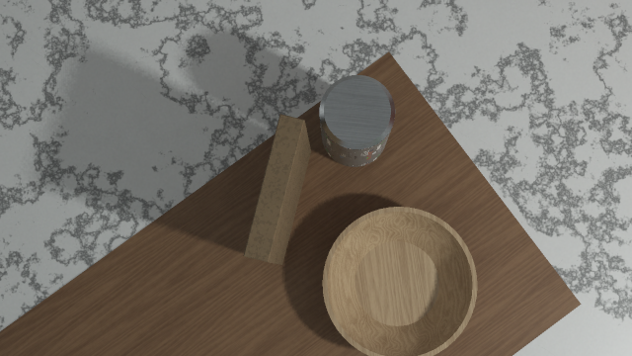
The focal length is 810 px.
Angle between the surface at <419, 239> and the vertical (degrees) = 43
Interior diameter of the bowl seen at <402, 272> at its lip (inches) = 5.4
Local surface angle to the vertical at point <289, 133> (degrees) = 90
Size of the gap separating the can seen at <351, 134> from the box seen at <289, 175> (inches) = 0.5
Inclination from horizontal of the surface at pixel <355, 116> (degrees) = 0
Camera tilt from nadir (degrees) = 7
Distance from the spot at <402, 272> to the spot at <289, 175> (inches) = 8.2
